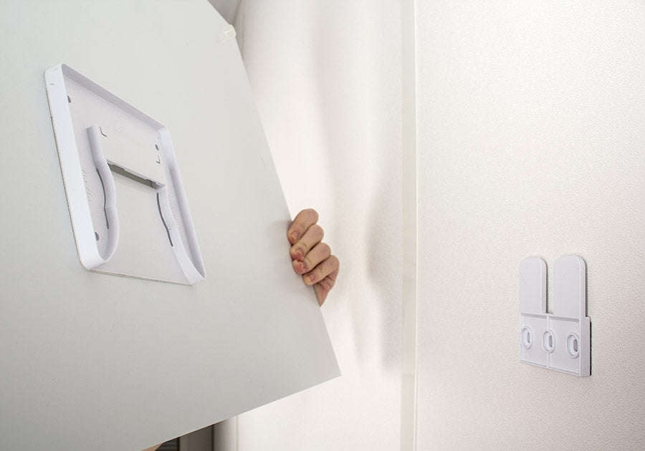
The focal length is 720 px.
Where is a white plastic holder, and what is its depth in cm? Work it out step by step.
Position in the image: (120, 185)
Edge pixels: (60, 64), (170, 281)
Span in pixels = √((170 - 60)² + (281 - 64)²) = 243 px
Real span ≈ 12.5 cm
Depth = focal length × real span / span in pixels = 720 × 12.5 / 243 = 37.0 cm
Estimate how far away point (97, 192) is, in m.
0.35
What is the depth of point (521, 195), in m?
0.40
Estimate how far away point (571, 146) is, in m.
0.37
